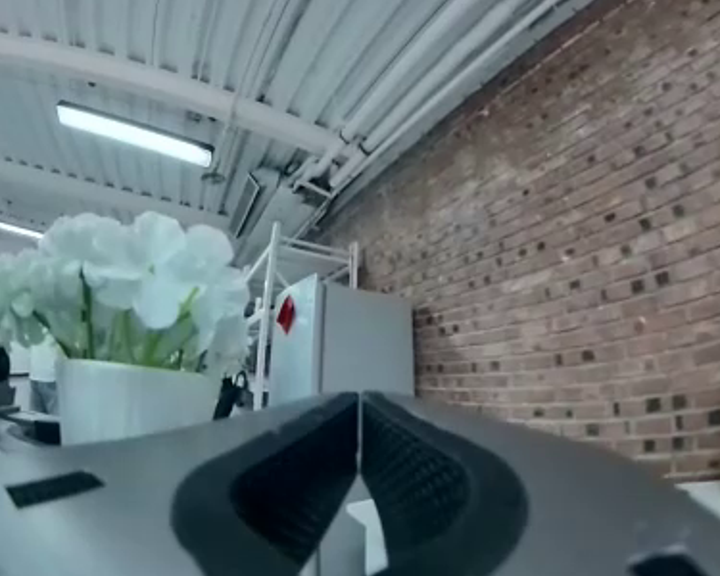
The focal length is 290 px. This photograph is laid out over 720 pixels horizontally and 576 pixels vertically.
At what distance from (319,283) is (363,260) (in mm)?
899

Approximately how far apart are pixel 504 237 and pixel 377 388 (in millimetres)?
825

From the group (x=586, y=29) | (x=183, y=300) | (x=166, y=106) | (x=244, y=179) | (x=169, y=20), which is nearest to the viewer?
(x=183, y=300)

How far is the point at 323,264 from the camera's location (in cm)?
200.8

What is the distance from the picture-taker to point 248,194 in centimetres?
241.3

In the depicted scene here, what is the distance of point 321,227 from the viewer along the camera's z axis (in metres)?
2.829

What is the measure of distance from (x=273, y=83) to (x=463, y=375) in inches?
81.59

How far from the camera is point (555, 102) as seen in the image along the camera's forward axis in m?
0.902

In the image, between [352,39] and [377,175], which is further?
[377,175]

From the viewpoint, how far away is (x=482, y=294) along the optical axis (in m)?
1.163

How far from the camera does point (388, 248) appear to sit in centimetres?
179.6

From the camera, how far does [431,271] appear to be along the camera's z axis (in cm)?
144.5

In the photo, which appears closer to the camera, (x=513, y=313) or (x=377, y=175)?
(x=513, y=313)

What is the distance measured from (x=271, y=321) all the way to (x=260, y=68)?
1597 millimetres

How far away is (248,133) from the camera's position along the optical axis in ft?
6.711

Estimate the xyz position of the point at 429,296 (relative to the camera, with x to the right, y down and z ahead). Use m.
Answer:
(0.346, 0.047, 1.438)

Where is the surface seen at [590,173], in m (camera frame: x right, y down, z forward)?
(0.812, -0.374, 0.800)

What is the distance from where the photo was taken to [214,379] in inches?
4.88

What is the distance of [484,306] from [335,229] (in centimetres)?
169.5

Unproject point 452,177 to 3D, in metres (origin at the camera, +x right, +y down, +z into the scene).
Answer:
(0.483, -0.566, 1.389)

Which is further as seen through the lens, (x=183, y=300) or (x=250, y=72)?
(x=250, y=72)

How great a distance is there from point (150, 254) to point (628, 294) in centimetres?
106.3

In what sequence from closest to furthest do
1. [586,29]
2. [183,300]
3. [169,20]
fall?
[183,300]
[586,29]
[169,20]
